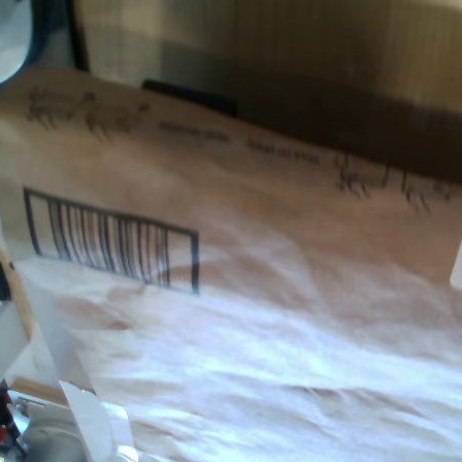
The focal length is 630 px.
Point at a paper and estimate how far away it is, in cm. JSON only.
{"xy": [283, 340], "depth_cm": 28.3}
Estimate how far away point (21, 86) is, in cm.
24.3
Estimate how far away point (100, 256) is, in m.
0.27
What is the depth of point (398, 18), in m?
0.27
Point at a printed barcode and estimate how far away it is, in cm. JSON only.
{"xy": [112, 239], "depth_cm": 25.7}
